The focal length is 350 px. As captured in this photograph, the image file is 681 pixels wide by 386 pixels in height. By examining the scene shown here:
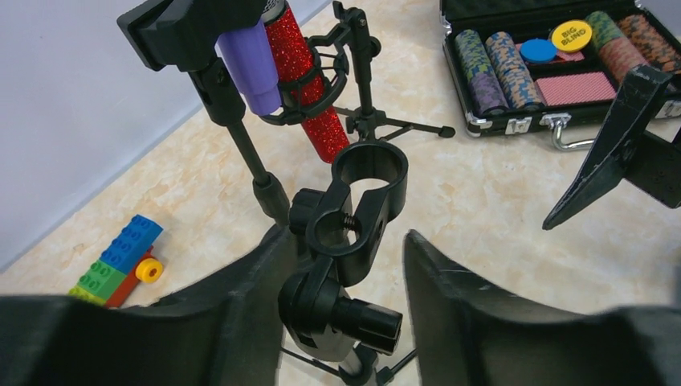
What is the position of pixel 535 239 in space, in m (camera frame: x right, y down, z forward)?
(0.208, 0.051, 0.380)

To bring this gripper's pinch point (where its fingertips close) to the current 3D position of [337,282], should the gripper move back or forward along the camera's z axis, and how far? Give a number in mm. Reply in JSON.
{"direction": "back", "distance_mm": 34}

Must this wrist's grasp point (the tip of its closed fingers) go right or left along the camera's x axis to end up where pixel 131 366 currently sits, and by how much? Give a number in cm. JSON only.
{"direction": "left", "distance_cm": 2.8}

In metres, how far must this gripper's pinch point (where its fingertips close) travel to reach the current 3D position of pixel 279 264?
0.040

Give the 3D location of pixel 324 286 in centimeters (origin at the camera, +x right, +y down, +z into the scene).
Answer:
(-0.7, 2.9, 10.8)

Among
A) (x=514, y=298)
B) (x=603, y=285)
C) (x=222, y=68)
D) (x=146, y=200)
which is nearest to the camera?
(x=514, y=298)

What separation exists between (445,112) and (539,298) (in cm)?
28.0

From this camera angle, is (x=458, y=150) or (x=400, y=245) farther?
(x=458, y=150)

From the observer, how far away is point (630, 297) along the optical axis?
334mm

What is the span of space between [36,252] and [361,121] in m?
0.477

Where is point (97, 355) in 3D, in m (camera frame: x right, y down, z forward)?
(-0.028, 0.018, 0.039)

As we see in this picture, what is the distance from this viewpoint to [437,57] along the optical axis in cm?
58.0

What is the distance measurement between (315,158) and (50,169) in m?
0.375

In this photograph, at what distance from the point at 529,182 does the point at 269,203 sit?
0.315 metres

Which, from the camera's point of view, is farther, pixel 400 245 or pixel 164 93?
pixel 164 93

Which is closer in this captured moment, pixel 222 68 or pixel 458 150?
pixel 222 68

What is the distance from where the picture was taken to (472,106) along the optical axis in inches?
18.13

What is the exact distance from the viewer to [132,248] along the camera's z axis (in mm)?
393

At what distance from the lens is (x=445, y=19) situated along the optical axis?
55.3cm

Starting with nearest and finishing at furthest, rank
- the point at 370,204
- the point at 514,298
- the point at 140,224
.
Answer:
1. the point at 514,298
2. the point at 370,204
3. the point at 140,224

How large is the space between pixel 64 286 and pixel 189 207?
0.582ft

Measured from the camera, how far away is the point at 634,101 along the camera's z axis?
8.50 inches

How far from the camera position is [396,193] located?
0.136 metres

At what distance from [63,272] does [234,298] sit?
508 mm

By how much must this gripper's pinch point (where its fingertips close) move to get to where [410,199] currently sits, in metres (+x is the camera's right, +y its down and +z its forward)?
(0.080, -0.012, 0.283)

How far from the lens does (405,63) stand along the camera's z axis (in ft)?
1.913

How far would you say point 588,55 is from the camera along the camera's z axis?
506mm
